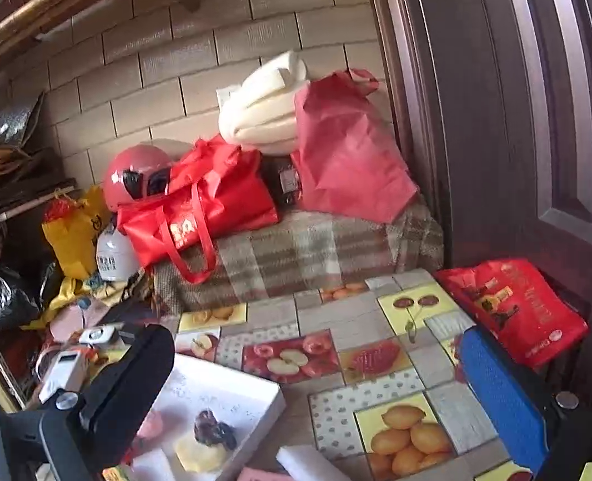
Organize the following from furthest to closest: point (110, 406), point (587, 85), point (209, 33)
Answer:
point (209, 33) > point (587, 85) > point (110, 406)

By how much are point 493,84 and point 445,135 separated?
189 millimetres

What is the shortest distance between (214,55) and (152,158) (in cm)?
39.5

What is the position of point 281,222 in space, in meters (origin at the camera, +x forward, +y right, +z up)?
(0.856, -0.037, 0.045)

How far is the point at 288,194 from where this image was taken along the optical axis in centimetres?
95.5

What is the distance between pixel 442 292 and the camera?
2.011 feet

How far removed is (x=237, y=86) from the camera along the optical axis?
1015 millimetres

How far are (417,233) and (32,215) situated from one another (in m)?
1.35

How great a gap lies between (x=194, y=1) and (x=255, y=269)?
2.814 feet

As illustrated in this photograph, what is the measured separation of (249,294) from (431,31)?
77.3 cm

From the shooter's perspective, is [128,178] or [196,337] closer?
[196,337]

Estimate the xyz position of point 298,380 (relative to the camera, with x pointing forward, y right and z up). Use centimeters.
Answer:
(49.8, 0.2, -21.7)

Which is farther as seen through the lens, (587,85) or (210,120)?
(210,120)

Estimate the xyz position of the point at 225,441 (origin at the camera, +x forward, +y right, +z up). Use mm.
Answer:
(380, -94, -259)

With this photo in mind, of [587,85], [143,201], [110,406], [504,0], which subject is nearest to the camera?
[110,406]

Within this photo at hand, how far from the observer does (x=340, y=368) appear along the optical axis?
0.50 meters

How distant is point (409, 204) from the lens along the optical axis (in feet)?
2.40

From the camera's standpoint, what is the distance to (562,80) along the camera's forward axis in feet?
1.45

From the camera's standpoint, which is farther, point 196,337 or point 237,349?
point 196,337

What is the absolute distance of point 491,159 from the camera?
2.312 ft

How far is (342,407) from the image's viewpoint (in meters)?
0.43

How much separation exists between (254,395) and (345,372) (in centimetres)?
14.2

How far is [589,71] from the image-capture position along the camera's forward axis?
0.36 meters
